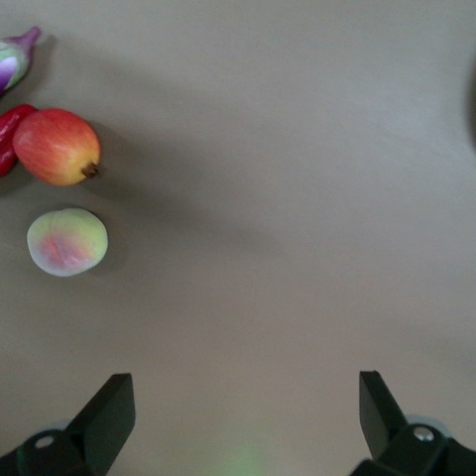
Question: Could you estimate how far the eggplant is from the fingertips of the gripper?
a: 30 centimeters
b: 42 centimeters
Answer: b

